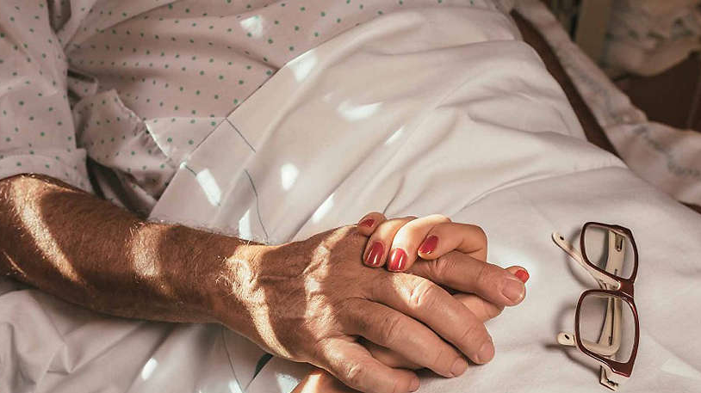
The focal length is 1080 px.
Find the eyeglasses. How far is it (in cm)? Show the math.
Position in the image: (605, 301)
Endpoints: (602, 224), (611, 389)
Apparent size = √((611 - 602)² + (389 - 224)²) = 165 px
Actual size ≈ 12.6 cm
Depth = focal length × actual size / apparent size = 1080 × 12.6 / 165 = 82.5 cm
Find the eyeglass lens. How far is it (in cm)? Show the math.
Position in the image: (606, 326)
Endpoints: (590, 293), (625, 362)
Apparent size = √((625 - 590)² + (362 - 293)²) = 77 px
Actual size ≈ 5.8 cm
Depth = focal length × actual size / apparent size = 1080 × 5.8 / 77 = 81.4 cm
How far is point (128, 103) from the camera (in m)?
1.020
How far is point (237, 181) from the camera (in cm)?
94.9
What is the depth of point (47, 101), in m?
1.015
